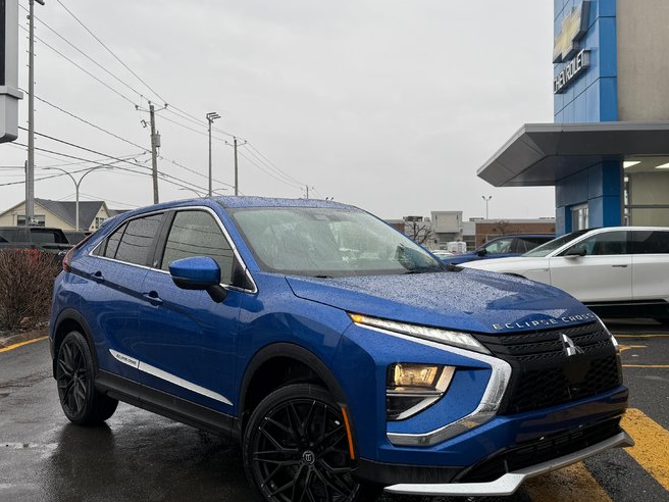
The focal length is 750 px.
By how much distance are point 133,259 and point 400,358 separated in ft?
8.72

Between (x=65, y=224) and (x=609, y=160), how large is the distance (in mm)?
71964

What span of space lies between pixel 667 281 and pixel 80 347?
934cm

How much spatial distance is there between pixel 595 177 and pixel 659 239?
591 cm

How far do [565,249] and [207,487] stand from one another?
8.93m

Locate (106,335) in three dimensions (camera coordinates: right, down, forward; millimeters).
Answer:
(-1610, 593, 5310)

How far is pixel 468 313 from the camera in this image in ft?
11.5

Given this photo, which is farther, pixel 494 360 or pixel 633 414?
pixel 633 414

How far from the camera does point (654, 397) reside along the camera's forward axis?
6.89 metres

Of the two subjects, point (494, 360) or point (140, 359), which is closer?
point (494, 360)

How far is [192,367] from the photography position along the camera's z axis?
4.42 meters

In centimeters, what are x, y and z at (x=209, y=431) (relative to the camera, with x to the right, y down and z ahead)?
(-73, 105, 439)

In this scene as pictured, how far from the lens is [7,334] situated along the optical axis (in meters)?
11.7

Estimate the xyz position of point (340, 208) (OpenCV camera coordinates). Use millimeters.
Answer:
(41, -306, 5363)

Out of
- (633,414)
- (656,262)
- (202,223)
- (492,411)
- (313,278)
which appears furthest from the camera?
(656,262)

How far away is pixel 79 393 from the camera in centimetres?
580

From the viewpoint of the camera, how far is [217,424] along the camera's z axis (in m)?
4.26

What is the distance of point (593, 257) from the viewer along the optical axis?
39.4ft

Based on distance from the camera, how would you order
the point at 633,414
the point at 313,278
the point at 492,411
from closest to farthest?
1. the point at 492,411
2. the point at 313,278
3. the point at 633,414

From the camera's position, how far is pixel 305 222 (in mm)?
4846

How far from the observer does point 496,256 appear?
13.2m

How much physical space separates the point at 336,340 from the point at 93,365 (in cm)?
269
